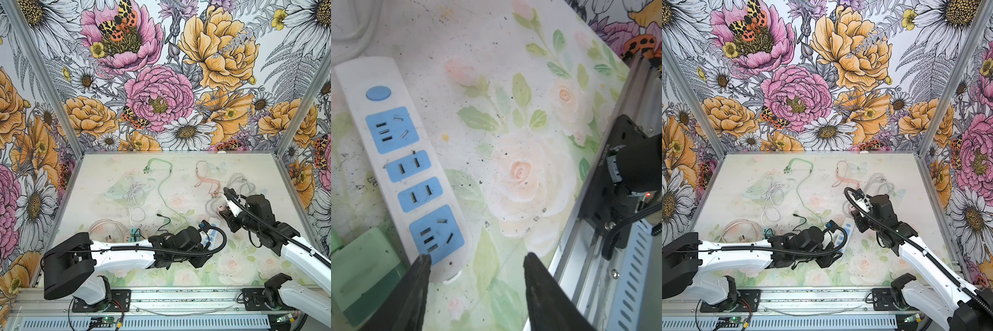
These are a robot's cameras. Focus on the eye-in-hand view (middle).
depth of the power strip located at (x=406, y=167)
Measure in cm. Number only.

15

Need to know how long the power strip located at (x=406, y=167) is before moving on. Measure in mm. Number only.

191

